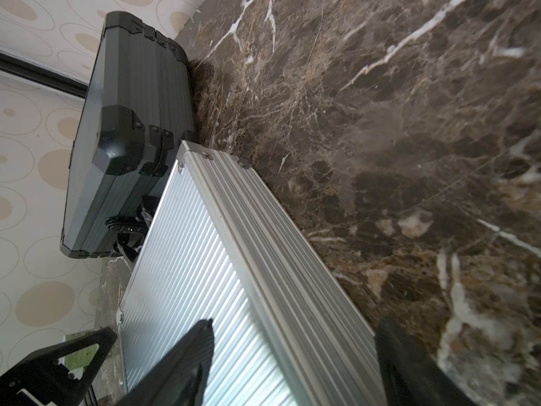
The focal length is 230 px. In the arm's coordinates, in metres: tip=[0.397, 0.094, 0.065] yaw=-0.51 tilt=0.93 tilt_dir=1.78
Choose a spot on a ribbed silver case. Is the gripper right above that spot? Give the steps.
Ribbed silver case: at (228, 264)
Going straight down, the gripper lands at: (302, 328)
Offset right in the image ≈ -0.044 m
Offset up in the image ≈ 0.023 m
Image right, in the arm's axes = (cos(yaw), sin(yaw)) = (cos(-0.51), sin(-0.51)) = (0.873, -0.488)
Image up, in the arm's axes = (-sin(yaw), cos(yaw)) = (0.488, 0.873)
Move = offset right × image right + offset up × image up = -0.044 × (0.873, -0.488) + 0.023 × (0.488, 0.873) = (-0.027, 0.042) m
Goal = tip + move = (0.397, 0.094) + (-0.027, 0.042) = (0.370, 0.136) m
Distance to move = √((-0.027)² + 0.042²) = 0.050 m
Lined up (within 0.02 m)? 0.050 ≥ 0.02, so no
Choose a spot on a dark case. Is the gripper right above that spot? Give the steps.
Dark case: at (136, 121)
Going straight down, the gripper lands at: (302, 328)
Offset right in the image ≈ -0.199 m
Offset up in the image ≈ 0.150 m
Image right, in the arm's axes = (cos(yaw), sin(yaw)) = (cos(-0.51), sin(-0.51)) = (0.873, -0.488)
Image up, in the arm's axes = (-sin(yaw), cos(yaw)) = (0.488, 0.873)
Move = offset right × image right + offset up × image up = -0.199 × (0.873, -0.488) + 0.150 × (0.488, 0.873) = (-0.101, 0.228) m
Goal = tip + move = (0.397, 0.094) + (-0.101, 0.228) = (0.296, 0.322) m
Distance to move = √((-0.101)² + 0.228²) = 0.249 m
Lined up (within 0.02 m)? 0.249 ≥ 0.02, so no
